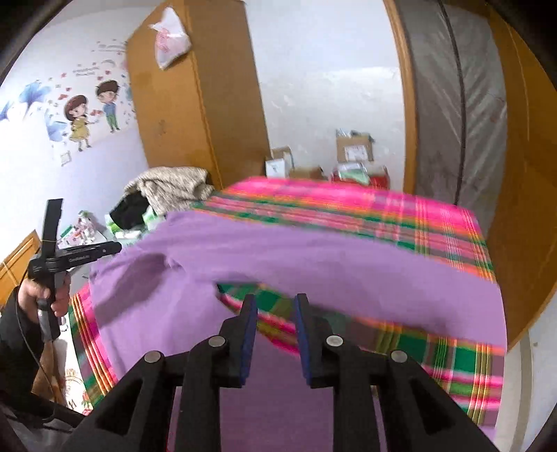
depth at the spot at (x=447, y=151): 1.014 m
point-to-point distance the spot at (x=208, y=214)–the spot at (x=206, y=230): 0.085 m
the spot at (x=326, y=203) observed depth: 0.528 m
